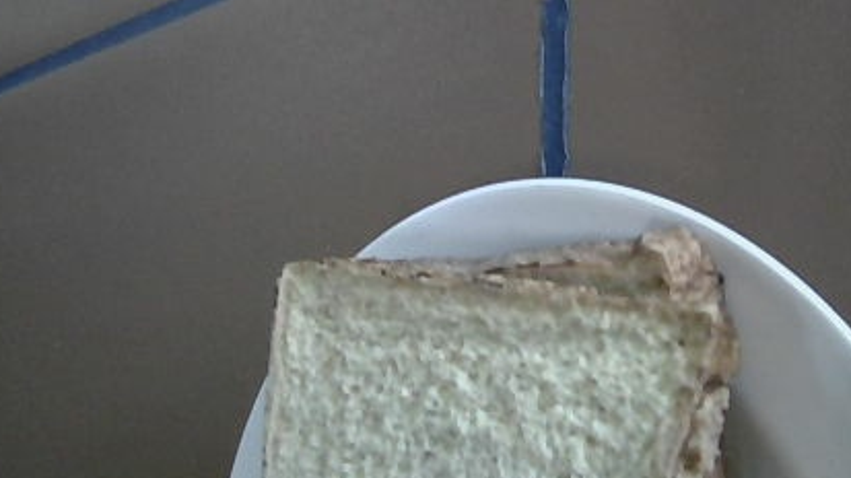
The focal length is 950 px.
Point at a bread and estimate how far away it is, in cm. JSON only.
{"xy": [489, 452], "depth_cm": 19.0}
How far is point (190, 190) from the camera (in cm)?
37.5
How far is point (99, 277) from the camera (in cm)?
40.5
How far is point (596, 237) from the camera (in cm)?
21.5
